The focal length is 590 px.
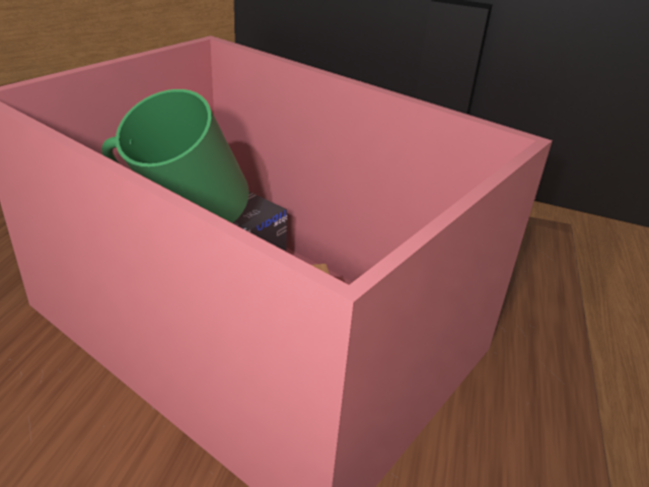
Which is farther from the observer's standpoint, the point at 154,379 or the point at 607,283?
the point at 607,283

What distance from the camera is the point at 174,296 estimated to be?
390mm

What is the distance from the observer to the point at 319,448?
0.35 meters

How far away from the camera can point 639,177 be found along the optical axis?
60.0cm

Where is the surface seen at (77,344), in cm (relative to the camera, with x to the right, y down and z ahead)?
(-23.2, 9.5, 54.8)

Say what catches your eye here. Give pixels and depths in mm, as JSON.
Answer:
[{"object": "mug", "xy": [170, 136], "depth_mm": 562}]

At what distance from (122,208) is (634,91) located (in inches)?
18.73

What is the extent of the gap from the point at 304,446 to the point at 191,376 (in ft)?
0.35

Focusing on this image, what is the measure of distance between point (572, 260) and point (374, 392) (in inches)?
17.80

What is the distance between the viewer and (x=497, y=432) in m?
0.50

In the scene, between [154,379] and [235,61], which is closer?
[154,379]

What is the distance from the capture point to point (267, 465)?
0.41m

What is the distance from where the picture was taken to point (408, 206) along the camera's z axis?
0.56 meters

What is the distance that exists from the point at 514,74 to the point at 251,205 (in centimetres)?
29.8

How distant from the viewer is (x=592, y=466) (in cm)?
47.6

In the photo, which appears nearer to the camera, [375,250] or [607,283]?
[375,250]

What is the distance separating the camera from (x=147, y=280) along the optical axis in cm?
40.5

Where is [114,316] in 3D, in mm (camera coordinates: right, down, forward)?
(-168, 58, 467)
